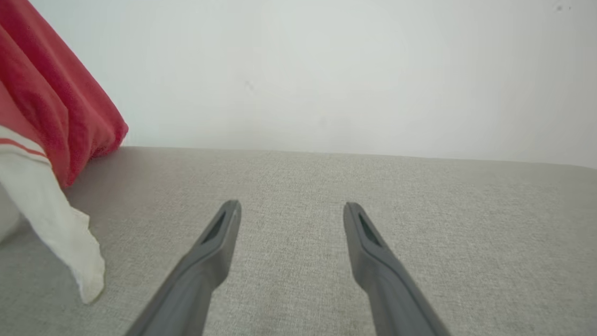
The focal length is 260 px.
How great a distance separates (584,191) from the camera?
0.273 meters

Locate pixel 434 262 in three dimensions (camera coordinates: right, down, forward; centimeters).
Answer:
(10.2, 7.1, 19.0)

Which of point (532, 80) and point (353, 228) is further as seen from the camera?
point (532, 80)

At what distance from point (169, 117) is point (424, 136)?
0.581 metres

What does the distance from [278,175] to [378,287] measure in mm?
256

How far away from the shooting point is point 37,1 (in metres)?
0.586

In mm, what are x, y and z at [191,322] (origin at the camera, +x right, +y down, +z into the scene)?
(-27, 38, 61)

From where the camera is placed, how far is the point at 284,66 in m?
0.532

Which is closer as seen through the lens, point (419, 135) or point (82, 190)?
point (82, 190)

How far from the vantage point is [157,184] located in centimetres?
31.0

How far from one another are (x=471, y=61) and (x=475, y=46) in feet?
0.075

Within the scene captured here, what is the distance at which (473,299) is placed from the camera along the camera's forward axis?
16.3cm

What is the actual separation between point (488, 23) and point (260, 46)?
0.397 metres

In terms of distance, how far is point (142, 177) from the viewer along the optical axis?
333 millimetres

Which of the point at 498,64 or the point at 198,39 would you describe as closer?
the point at 498,64

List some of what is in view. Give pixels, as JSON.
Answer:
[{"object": "garment", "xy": [22, 97]}]

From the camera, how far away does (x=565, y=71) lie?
1.436 ft

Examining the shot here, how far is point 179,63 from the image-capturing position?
57.5cm
